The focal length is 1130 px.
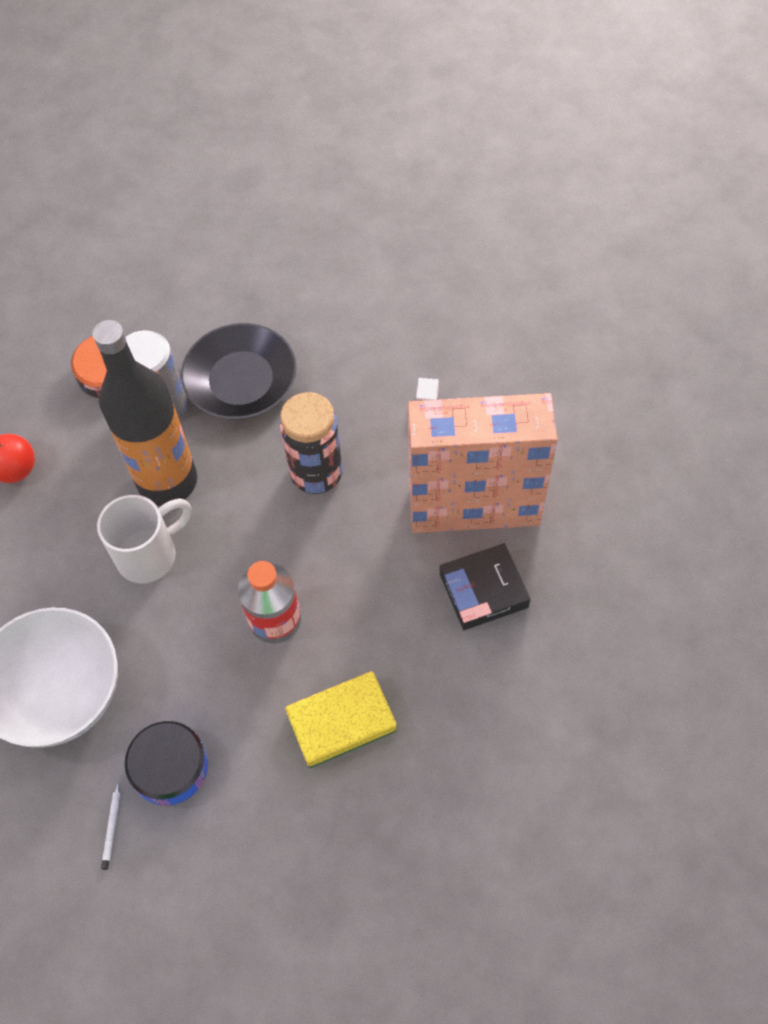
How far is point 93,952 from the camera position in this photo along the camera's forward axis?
1.149 meters

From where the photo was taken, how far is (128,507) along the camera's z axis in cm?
131.3

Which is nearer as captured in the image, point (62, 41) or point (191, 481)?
point (191, 481)

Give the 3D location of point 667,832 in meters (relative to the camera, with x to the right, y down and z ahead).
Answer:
(0.297, 0.336, 1.188)

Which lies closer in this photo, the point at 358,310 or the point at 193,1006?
the point at 193,1006

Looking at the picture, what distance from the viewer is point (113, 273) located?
5.114 ft

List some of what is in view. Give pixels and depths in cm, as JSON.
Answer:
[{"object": "mug", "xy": [134, 530], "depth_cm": 136.1}, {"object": "bottle", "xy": [143, 421], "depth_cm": 122.2}]

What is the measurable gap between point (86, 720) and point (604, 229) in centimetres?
94.3

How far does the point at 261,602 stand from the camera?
1.216m

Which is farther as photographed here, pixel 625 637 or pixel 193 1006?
pixel 625 637

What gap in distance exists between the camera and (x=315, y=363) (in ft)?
4.853

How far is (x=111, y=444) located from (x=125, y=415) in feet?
0.744

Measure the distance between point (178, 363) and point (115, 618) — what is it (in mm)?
362

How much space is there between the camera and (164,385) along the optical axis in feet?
4.064

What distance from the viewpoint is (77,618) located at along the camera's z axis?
126.5 centimetres

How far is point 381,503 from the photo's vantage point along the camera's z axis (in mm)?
1380

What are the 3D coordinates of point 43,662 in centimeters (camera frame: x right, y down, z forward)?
(-38.7, 17.1, 128.9)

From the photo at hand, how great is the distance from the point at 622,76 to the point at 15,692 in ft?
4.052
